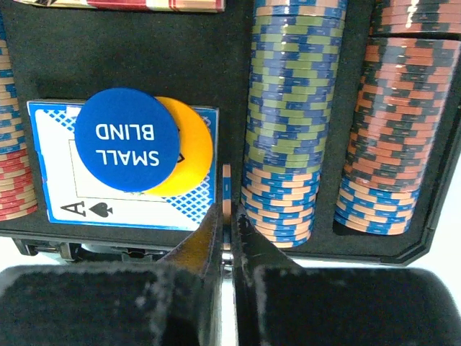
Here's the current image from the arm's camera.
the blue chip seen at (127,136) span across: 4.8 centimeters.
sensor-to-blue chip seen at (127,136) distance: 13.9 centimeters.
